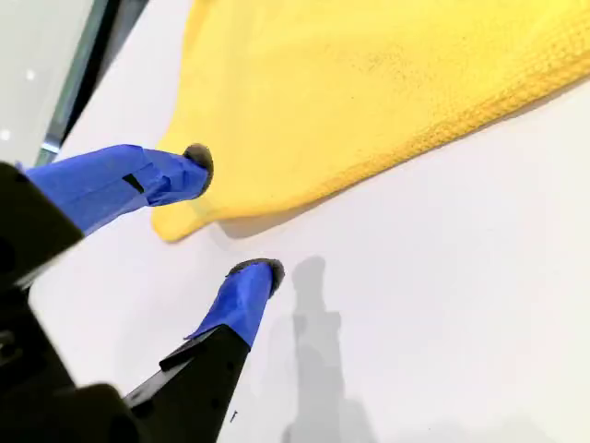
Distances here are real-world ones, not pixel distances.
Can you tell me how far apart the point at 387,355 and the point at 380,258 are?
0.110 feet

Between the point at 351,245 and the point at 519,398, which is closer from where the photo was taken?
the point at 519,398

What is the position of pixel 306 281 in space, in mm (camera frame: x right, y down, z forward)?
(3, 25, 175)

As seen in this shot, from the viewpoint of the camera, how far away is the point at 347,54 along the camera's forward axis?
0.623ft

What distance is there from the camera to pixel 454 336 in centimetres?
12.6

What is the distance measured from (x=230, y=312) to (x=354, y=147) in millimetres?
93

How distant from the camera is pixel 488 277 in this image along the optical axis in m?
0.124

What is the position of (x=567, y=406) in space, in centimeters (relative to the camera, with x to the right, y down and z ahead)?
(6.6, 4.5, 10.1)

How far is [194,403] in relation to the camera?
8.2 cm

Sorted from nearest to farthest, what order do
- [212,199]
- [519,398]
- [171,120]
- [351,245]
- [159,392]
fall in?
[159,392] → [519,398] → [351,245] → [212,199] → [171,120]

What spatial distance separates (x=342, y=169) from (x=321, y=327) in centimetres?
6.5

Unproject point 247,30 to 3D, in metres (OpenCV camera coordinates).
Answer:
(-0.034, -0.126, 0.278)

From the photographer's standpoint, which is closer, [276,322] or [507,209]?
[507,209]

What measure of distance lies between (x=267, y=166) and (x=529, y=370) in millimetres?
145

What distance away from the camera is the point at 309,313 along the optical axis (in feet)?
0.553

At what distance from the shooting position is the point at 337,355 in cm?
15.3

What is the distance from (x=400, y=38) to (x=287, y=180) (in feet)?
0.254

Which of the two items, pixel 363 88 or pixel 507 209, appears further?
pixel 363 88

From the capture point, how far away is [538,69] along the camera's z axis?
0.125 metres

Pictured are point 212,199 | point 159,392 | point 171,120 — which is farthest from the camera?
point 171,120

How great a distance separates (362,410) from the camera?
0.459 ft

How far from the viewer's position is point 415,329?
13.5cm

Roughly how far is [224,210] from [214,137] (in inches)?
2.62
